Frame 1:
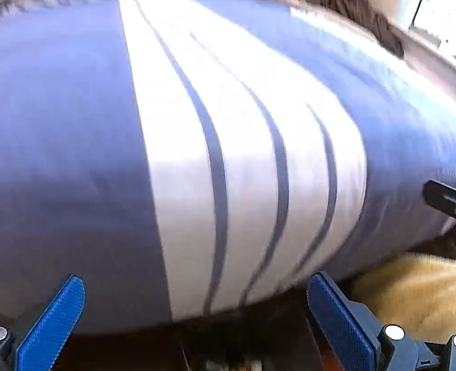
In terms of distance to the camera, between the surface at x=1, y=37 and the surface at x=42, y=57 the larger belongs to the surface at x=1, y=37.
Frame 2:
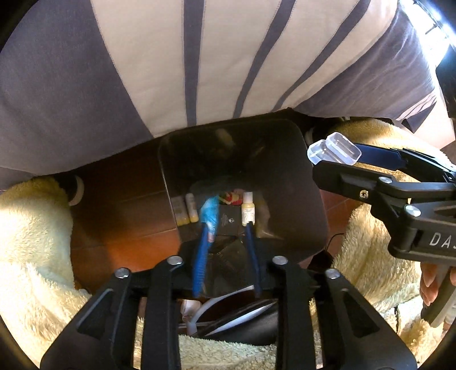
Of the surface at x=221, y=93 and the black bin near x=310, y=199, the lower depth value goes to the surface at x=221, y=93.
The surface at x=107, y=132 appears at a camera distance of 5 inches.
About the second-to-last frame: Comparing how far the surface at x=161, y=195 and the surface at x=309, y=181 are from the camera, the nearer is the surface at x=161, y=195.
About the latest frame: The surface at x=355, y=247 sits 8 inches from the camera.
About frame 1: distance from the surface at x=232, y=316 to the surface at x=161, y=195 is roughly 18 inches
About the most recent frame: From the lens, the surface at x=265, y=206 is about 15 inches away.
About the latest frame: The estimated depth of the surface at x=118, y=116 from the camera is 5 inches.
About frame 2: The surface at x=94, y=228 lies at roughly 13 inches from the camera.
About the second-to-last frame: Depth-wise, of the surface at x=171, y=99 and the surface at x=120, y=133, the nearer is the surface at x=120, y=133.
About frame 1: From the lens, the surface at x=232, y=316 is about 21 inches away.
